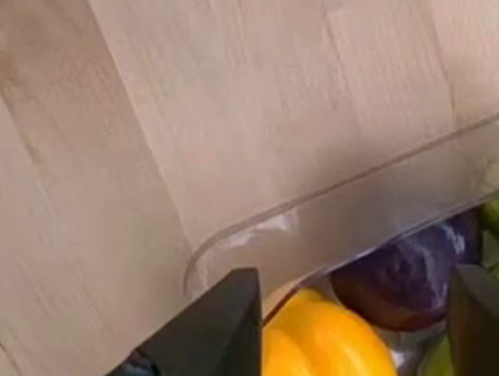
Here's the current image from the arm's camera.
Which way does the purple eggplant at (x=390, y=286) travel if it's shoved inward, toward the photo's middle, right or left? Left.
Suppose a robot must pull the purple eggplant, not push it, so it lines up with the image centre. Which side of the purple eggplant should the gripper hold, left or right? Left.
